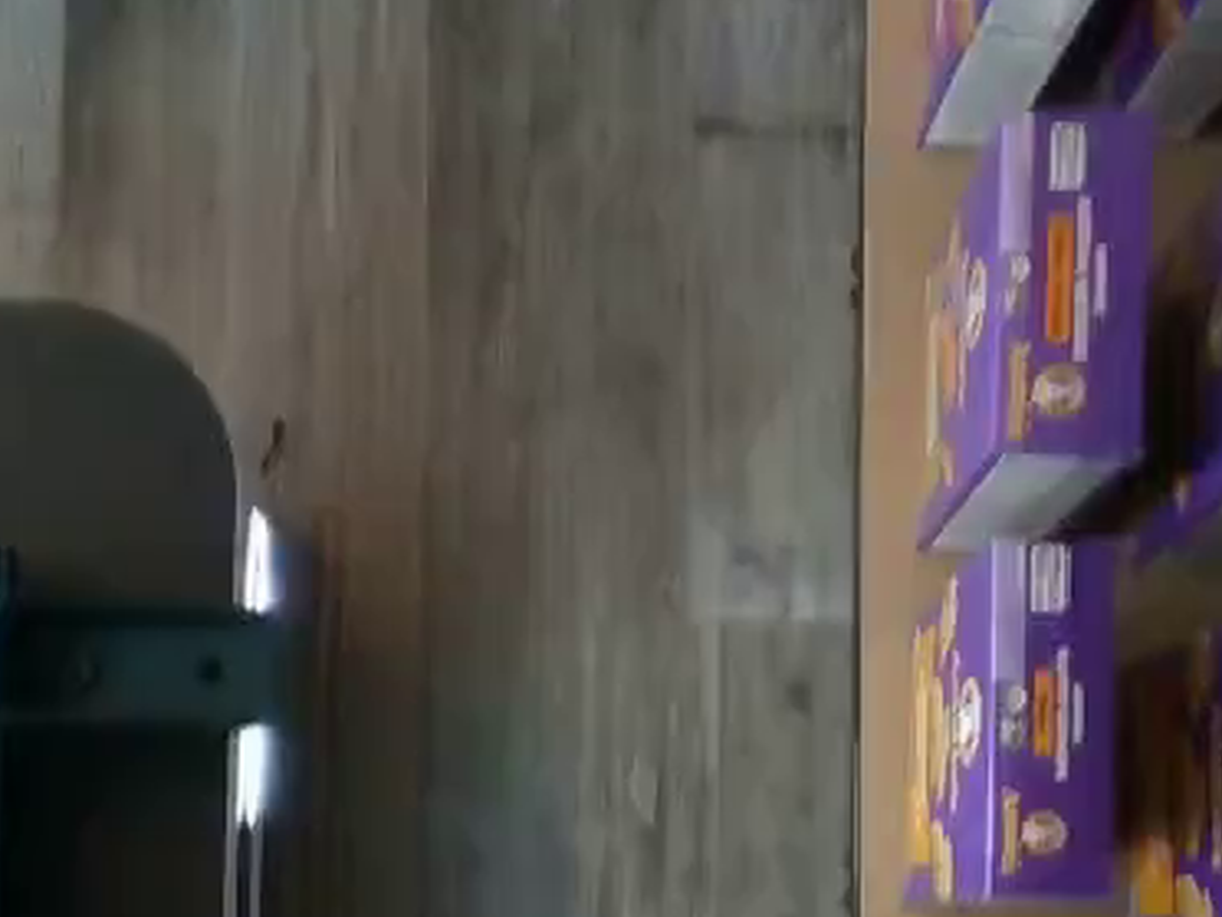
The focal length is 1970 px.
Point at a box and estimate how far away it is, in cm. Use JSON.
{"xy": [1016, 649], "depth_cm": 74.6}
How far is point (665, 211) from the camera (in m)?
1.049
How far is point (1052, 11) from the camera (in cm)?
83.5
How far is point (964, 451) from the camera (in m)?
0.833
